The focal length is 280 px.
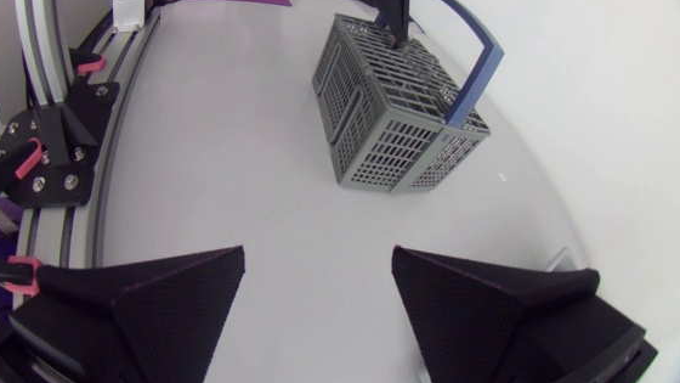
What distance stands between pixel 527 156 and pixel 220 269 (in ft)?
2.54

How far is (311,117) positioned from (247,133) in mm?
95

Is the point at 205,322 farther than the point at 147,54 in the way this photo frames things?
No

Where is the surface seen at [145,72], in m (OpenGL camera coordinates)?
(-0.278, 0.170, -0.297)

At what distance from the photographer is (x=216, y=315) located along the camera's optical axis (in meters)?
0.08

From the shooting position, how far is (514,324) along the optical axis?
0.04m

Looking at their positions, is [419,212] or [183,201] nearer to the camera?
[183,201]

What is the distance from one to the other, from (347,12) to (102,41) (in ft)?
2.29

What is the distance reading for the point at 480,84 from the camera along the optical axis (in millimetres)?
208

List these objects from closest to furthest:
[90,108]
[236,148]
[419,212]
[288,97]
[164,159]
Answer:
[90,108] < [164,159] < [236,148] < [419,212] < [288,97]

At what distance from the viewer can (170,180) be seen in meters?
0.23

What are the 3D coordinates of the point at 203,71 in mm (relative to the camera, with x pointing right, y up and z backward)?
(-197, 175, -338)

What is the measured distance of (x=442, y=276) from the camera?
73 mm

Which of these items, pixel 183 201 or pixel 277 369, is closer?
pixel 277 369

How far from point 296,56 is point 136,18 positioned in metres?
0.29

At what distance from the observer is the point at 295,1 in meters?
0.65

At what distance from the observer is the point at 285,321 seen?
8.07 inches

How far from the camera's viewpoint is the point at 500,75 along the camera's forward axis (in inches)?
27.33

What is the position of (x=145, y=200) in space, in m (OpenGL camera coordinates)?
(-0.180, -0.010, -0.210)

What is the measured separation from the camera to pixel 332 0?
2.532ft

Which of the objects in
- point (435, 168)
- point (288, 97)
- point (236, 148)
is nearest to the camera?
point (236, 148)

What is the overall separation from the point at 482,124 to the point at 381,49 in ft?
0.47

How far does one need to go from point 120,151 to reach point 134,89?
11.3 centimetres
